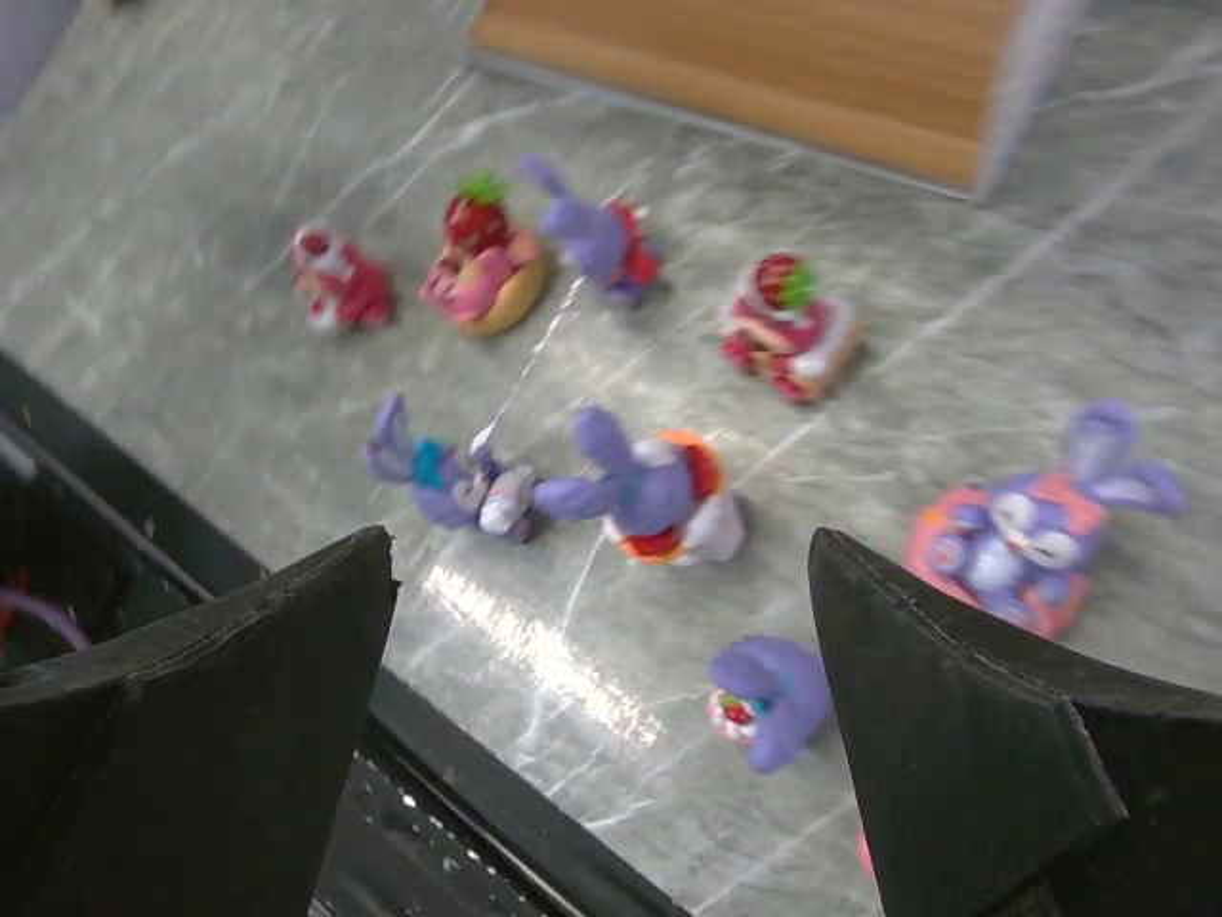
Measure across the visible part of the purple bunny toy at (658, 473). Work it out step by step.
Physical span ≈ 5.0 cm
Opposite edges: (620, 549), (680, 432)
Span in pixels = √((680 − 620)² + (549 − 432)²) = 131 px
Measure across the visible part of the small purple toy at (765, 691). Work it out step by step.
Physical span ≈ 4.2 cm
Opposite edges: (726, 647), (809, 740)
Span in pixels = √((809 − 726)² + (740 − 647)²) = 125 px
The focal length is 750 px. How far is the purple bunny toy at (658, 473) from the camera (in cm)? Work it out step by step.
Distance = focal length × physical span / span in pixels = 750 × 5.0 / 131 = 28.6 cm
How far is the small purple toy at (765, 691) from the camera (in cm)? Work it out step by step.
Distance = focal length × physical span / span in pixels = 750 × 4.2 / 125 = 25.2 cm
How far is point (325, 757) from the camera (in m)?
0.116
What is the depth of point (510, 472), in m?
0.340
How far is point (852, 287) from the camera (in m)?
0.335
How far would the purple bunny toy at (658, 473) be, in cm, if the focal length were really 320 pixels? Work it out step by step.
Distance = focal length × physical span / span in pixels = 320 × 5.0 / 131 = 12.2 cm
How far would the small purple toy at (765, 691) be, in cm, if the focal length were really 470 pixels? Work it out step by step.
Distance = focal length × physical span / span in pixels = 470 × 4.2 / 125 = 15.8 cm
